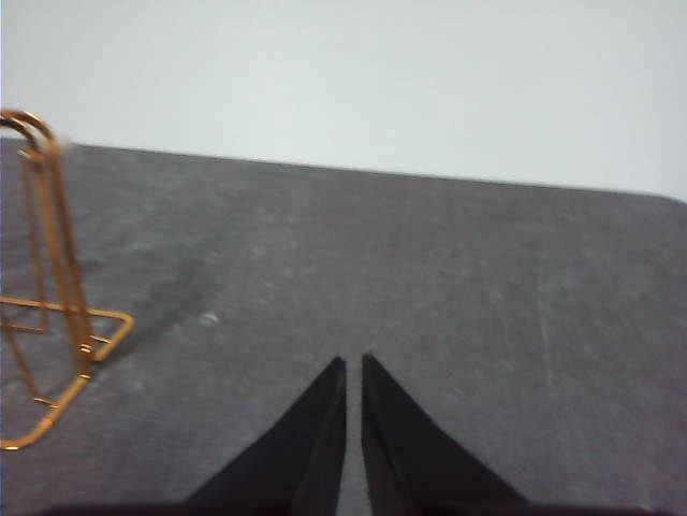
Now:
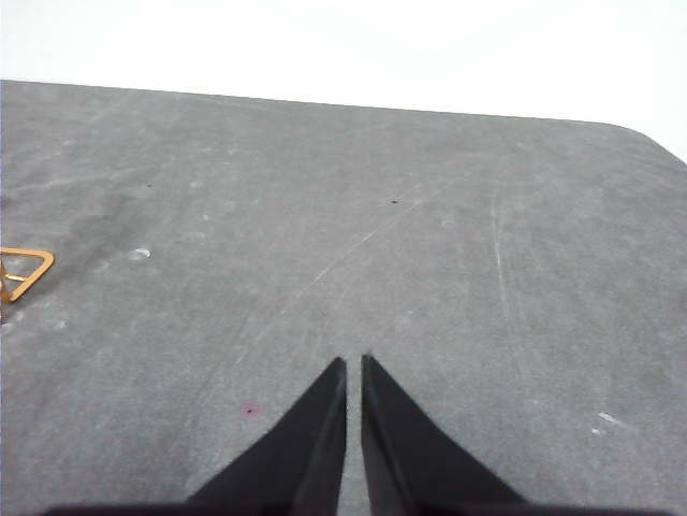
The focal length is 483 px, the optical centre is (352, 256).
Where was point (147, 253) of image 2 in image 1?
[215, 318]
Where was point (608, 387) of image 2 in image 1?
[653, 479]
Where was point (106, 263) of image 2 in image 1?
[179, 328]
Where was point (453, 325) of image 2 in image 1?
[498, 405]
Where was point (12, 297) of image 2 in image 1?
[96, 357]
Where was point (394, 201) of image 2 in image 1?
[443, 273]
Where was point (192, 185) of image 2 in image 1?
[256, 252]
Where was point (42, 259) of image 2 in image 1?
[124, 322]
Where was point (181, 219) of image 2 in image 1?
[245, 286]
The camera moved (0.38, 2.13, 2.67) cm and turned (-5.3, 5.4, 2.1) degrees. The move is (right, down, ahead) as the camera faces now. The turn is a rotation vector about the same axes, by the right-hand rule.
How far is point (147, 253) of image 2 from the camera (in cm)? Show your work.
Match in image 1: (215, 318)
Lens distortion: small
With the camera's turn undone = (215, 318) rotated by (5.3, -5.4, -2.1) degrees = (167, 280)
Disparity in y = 280 - 253 = 27 px
Pixels from centre = 280 - 256 = 24 px
Depth = (focal length * move down - pixels from centre * move ahead) / disparity = (483 * 2.13 - 24 * 2.67) / 27 = (1028.79 - 64.08) / 27 = 964.71 / 27 = 35.7 cm
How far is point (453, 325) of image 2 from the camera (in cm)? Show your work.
Match in image 1: (498, 405)
Lens distortion: small
With the camera's turn undone = (498, 405) rotated by (5.3, -5.4, -2.1) degrees = (451, 350)
Disparity in y = 350 - 325 = 25 px
Pixels from centre = 350 - 256 = 94 px
Depth = (focal length * move down - pixels from centre * move ahead) / disparity = (483 * 2.13 - 94 * 2.67) / 25 = (1028.79 - 250.98) / 25 = 777.81 / 25 = 31.1 cm
